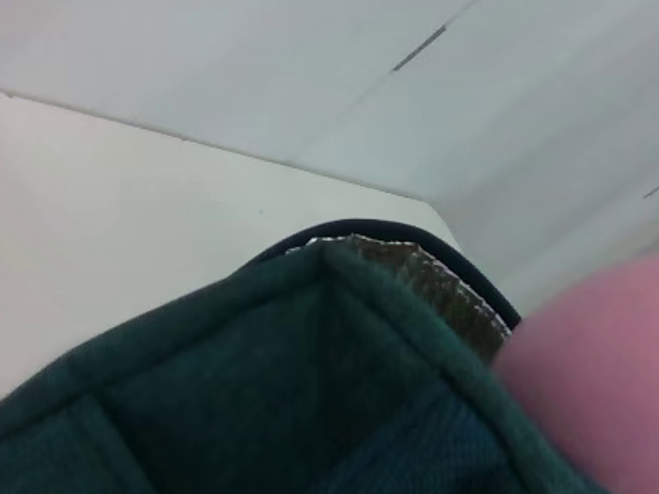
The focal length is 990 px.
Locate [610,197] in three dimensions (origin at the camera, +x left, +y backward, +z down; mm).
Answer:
(-332, -1171, -59)

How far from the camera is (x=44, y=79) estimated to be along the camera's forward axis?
505mm

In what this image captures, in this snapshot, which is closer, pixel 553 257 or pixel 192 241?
pixel 192 241

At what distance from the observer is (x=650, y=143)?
105.6cm

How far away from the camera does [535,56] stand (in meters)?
0.737

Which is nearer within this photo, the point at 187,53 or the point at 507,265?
the point at 187,53

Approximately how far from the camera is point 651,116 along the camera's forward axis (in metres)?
0.986

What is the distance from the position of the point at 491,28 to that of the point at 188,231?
0.838ft

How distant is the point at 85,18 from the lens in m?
0.479

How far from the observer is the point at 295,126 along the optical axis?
0.667 metres

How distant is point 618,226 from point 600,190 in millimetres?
211

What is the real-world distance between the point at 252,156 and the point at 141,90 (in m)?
0.140

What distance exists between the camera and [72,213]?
484 mm

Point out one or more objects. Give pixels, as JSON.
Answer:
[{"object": "peach", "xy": [643, 363]}]

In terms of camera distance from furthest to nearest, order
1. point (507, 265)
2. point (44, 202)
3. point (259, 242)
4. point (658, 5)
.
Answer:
point (507, 265) > point (658, 5) > point (259, 242) > point (44, 202)

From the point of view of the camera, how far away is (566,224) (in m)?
1.183

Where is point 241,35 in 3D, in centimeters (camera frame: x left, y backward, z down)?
(4.7, -54.6, -11.3)

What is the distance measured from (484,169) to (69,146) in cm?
47.0
